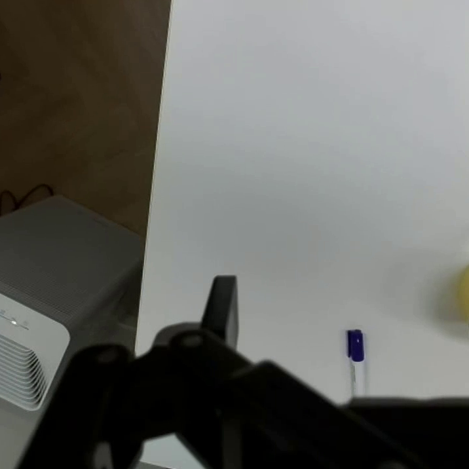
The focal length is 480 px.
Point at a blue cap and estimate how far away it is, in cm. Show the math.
Position in the image: (353, 335)
Edges: (354, 329), (355, 361)
Span in the image = sqrt((355 - 354)^2 + (361 - 329)^2) = 32 px
Real span: about 4.0 cm
Depth = focal length * real span / span in the image = 480 * 4.0 / 32 = 60.0 cm
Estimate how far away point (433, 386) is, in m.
0.606
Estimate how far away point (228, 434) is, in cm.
9.7
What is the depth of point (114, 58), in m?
1.234
